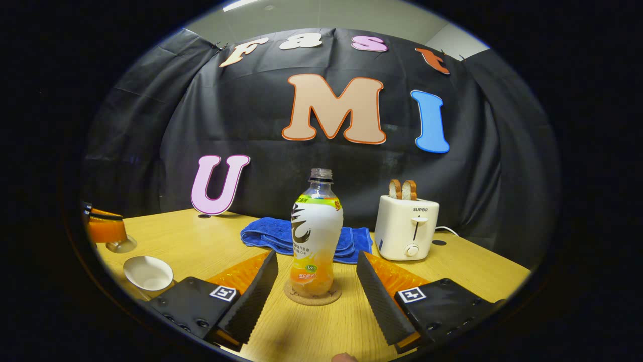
1. Quick one: depth of the point at [406, 238] in cm?
The range from the camera to the point at [406, 238] is 30.5 cm.
2. What's the camera's distance to the point at [430, 159] in cm?
In this image, the depth of the point at [430, 159] is roughly 49.6 cm.
3. Determine the distance from the point at [430, 159] to the point at [288, 133]. Answer in cm.
The distance of the point at [430, 159] from the point at [288, 133] is about 54.7 cm.
4. Depth estimate for the point at [391, 278], please. Answer in cm.
From the viewpoint of this photo, the point at [391, 278] is 9.3 cm away.
5. How far from the camera would you say the point at [285, 194] is in cm?
Looking through the camera, the point at [285, 194] is about 59.1 cm away.
